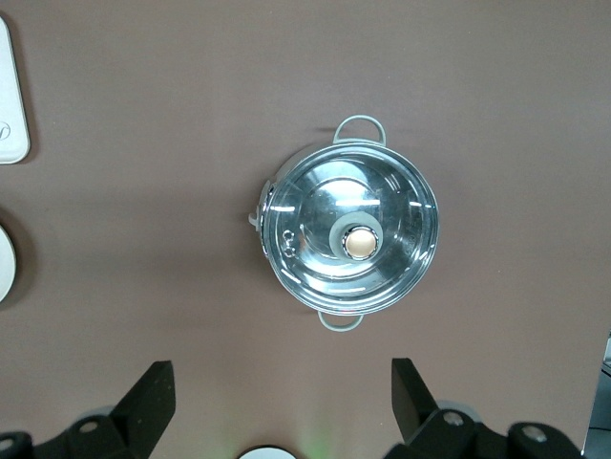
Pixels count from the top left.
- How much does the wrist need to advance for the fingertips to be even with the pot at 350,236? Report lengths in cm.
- 29.4 cm
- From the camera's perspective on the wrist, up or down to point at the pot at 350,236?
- Up
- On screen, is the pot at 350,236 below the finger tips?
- No
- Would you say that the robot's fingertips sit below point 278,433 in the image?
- No
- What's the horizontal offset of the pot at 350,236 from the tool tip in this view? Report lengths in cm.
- 6.6 cm to the right
